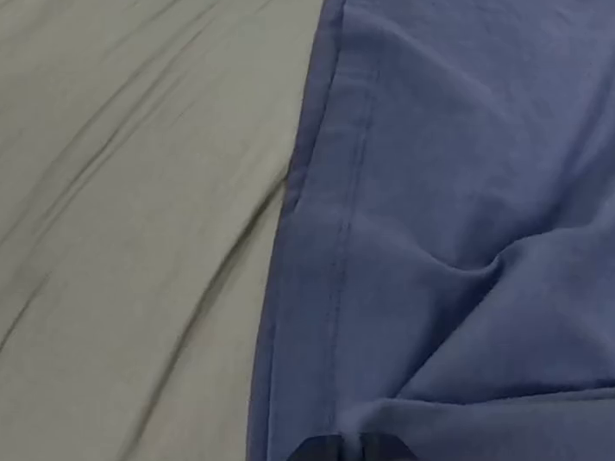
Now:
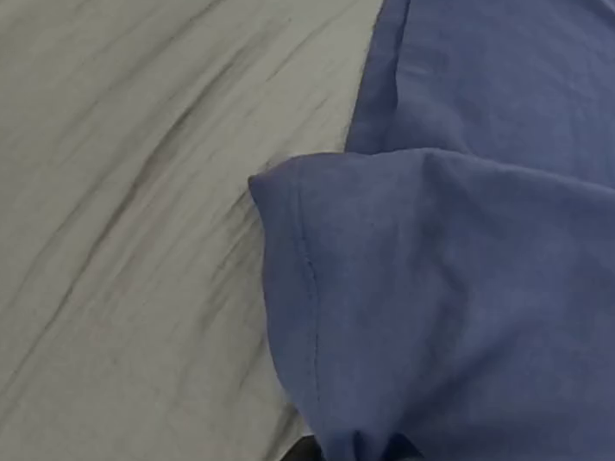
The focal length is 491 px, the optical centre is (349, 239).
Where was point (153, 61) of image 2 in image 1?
[167, 11]
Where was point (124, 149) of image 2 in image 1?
[153, 59]
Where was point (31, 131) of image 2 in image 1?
[79, 56]
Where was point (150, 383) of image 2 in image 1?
[180, 182]
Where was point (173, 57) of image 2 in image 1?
[182, 8]
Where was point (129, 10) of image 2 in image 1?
out of view
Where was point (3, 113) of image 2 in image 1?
[53, 49]
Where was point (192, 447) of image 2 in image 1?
[213, 218]
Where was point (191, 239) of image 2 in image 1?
[207, 101]
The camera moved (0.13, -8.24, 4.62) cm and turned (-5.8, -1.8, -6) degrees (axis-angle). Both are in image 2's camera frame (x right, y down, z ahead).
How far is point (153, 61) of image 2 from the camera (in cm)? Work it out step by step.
Match in image 1: (167, 11)
Lens distortion: too large to triangulate
Depth ≈ 17.0 cm
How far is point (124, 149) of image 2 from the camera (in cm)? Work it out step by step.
Match in image 1: (153, 59)
Lens distortion: too large to triangulate
Depth ≈ 15.2 cm
